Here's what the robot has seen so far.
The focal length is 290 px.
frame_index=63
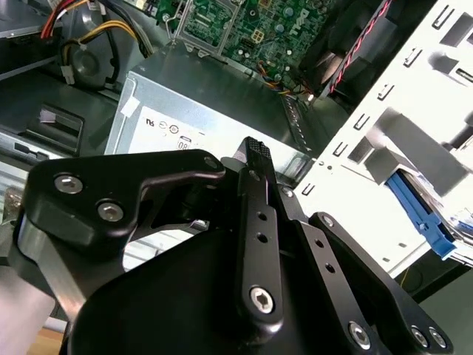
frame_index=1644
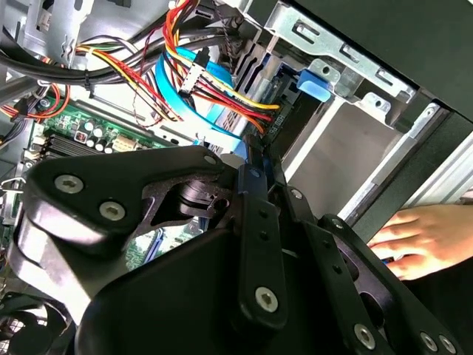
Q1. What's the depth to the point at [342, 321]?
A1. It's 6.7 cm away.

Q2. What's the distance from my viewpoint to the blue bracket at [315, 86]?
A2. I'd estimate 14.2 cm.

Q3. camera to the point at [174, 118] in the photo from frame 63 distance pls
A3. It's about 20.4 cm away.

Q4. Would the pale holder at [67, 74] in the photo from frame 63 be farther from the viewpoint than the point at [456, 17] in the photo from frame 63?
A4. yes

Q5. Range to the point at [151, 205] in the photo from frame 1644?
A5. Estimated at 9.5 cm.

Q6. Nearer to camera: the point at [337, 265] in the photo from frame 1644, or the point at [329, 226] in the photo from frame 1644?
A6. The point at [337, 265] in the photo from frame 1644, I think.

